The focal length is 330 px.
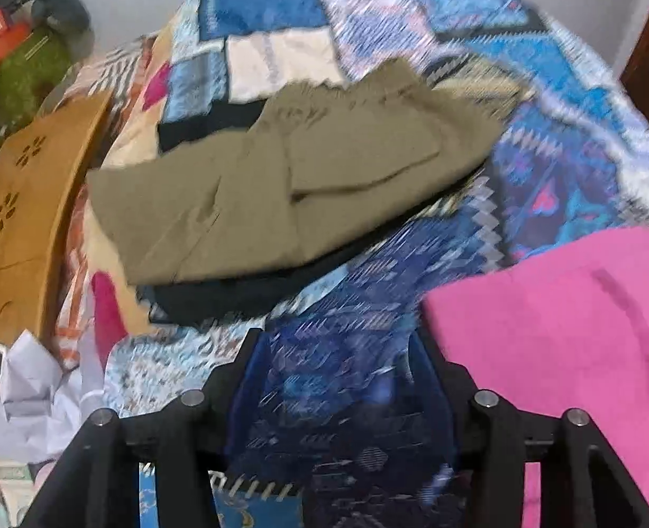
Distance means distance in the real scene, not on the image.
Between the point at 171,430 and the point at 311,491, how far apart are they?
0.329 feet

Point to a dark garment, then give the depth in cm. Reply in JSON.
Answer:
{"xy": [232, 294], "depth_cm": 23.8}

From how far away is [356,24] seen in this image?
1.355 feet

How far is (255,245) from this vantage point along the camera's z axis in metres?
0.240

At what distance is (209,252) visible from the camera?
0.780 feet

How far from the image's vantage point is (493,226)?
0.174 meters

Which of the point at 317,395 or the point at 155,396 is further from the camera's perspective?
the point at 155,396

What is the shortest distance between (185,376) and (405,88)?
1.076 feet

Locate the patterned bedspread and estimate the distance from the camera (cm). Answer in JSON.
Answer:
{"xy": [560, 167], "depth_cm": 20.8}

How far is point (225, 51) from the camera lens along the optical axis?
37.7 centimetres

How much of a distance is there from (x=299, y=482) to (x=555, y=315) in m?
0.159

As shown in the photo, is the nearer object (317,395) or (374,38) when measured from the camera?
(317,395)

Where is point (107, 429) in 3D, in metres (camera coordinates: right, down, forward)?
(-0.053, 0.040, 0.058)

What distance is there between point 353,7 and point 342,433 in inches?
22.78

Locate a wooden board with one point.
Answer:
(16,236)

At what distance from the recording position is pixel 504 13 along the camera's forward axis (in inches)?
15.04

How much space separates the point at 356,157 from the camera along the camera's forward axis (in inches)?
10.03

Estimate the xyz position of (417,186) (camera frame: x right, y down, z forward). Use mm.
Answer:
(68, -56, 226)

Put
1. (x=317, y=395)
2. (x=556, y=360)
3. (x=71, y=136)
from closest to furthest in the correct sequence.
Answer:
(x=556, y=360), (x=317, y=395), (x=71, y=136)

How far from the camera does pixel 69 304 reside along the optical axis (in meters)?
0.299
